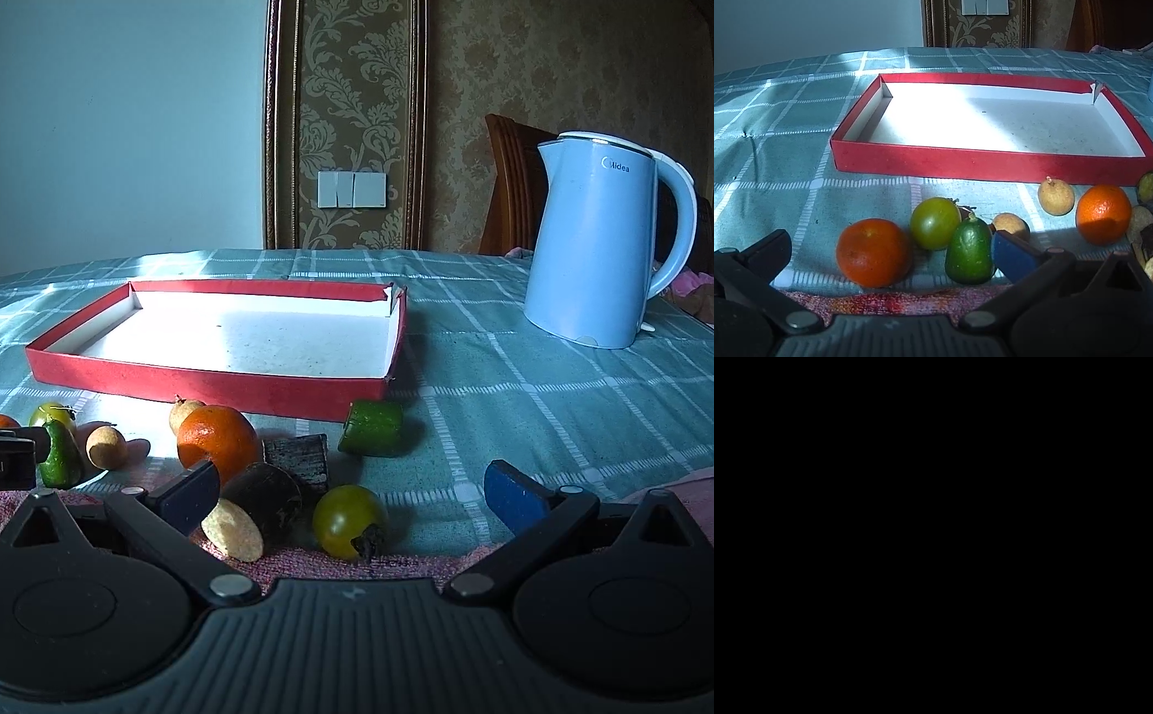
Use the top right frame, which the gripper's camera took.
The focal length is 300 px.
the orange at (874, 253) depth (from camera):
16.3 cm
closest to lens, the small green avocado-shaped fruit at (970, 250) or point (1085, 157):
the small green avocado-shaped fruit at (970, 250)
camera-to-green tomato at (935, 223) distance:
18.6 cm
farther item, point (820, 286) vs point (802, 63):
point (802, 63)
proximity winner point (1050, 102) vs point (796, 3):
point (1050, 102)
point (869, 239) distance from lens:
16.6 cm
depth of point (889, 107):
37.9 cm
